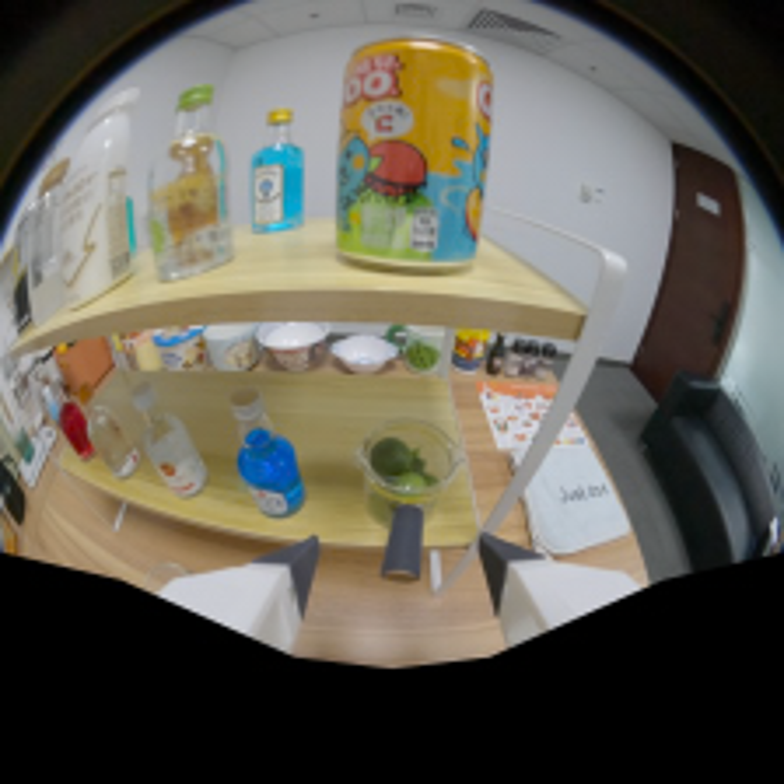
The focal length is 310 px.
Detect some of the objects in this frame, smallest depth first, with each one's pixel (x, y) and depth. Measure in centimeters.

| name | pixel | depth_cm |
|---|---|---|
| wooden two-tier shelf | [299, 274] | 9.2 |
| clear glass bottle | [278, 166] | 14.0 |
| green lime | [414, 481] | 16.6 |
| clear glass bottle | [169, 446] | 16.7 |
| clear glass bottle | [267, 463] | 16.7 |
| glass pot with handle | [407, 463] | 17.3 |
| green lime | [390, 456] | 17.6 |
| white bowl | [292, 344] | 57.2 |
| clear glass bottle | [547, 355] | 60.7 |
| clear glass bottle | [530, 355] | 60.8 |
| clear glass bottle | [512, 362] | 61.7 |
| white bowl | [365, 355] | 64.0 |

